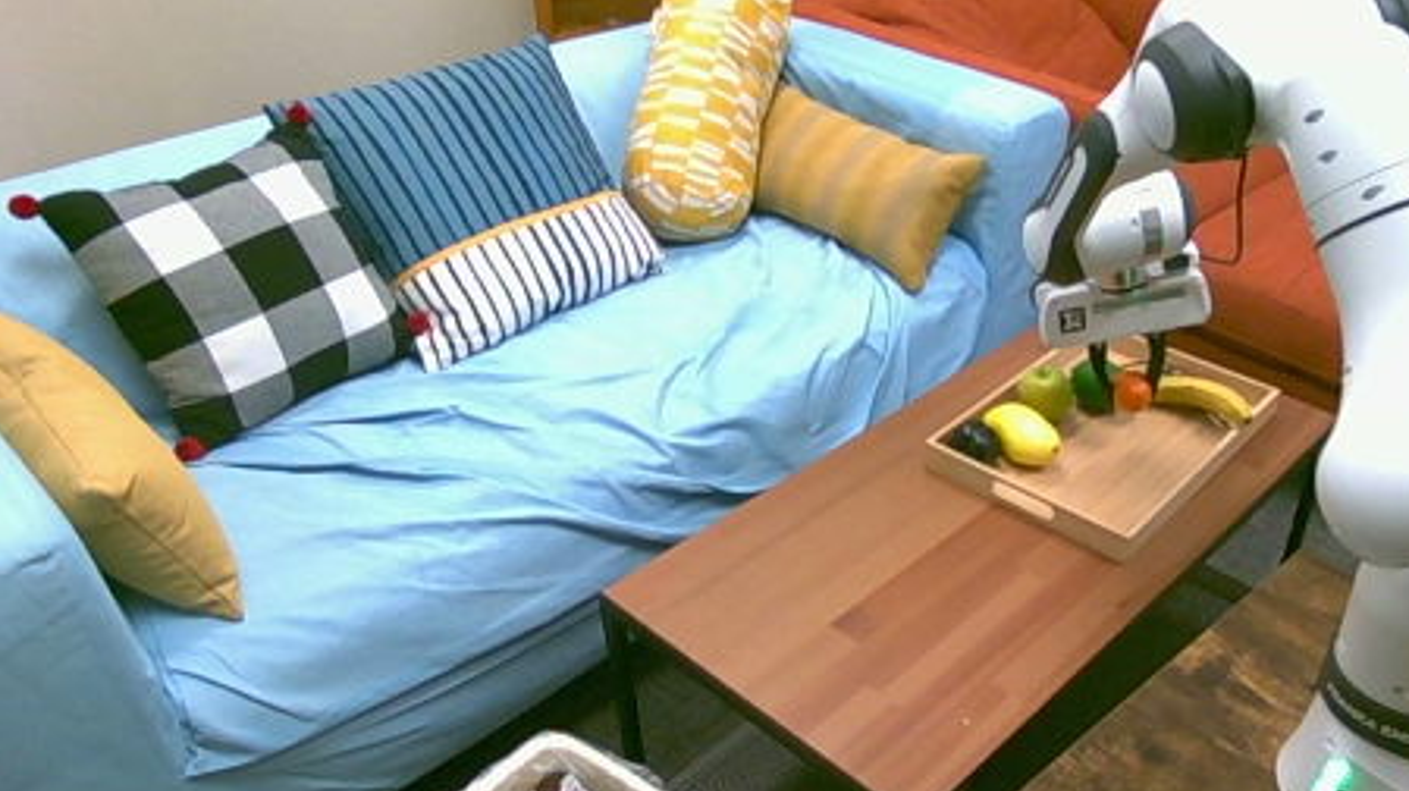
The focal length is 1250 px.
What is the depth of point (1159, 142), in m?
1.099
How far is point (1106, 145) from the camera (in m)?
1.128
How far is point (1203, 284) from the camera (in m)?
1.429
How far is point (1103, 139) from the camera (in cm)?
113.0
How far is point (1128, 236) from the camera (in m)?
1.274
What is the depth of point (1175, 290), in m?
1.442
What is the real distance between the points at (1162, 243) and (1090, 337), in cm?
20.3
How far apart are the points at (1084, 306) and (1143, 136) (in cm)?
36.5
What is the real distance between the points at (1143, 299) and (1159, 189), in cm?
19.4
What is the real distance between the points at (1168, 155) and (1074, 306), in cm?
35.7
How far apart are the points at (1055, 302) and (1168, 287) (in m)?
0.131
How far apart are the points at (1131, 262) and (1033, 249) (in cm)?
10.1
